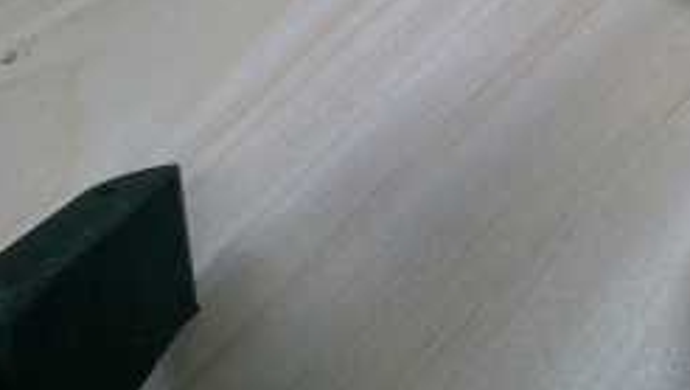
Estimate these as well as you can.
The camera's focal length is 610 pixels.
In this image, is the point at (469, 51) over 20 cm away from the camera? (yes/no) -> no
